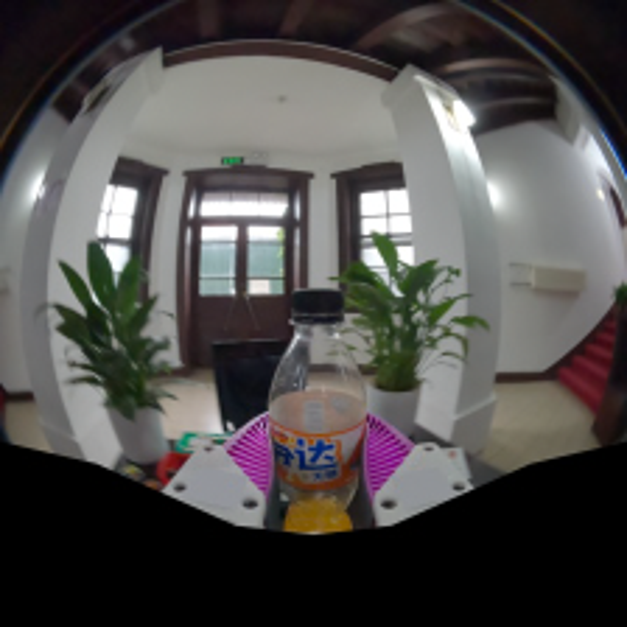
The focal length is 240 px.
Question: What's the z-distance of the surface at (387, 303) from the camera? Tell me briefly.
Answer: About 60 cm.

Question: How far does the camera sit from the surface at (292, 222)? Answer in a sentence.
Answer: I'd say 356 cm.

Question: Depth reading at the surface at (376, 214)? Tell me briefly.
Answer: 345 cm from the camera.

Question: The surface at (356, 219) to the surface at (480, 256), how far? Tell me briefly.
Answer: Around 267 cm.

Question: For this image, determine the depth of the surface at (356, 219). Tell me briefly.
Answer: Approximately 354 cm.

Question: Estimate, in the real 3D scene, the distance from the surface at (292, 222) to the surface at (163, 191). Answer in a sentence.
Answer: They're about 211 cm apart.

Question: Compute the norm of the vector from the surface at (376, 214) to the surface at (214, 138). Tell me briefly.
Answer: ~268 cm

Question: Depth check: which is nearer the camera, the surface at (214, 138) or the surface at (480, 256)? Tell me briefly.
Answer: Looks like the surface at (480, 256).

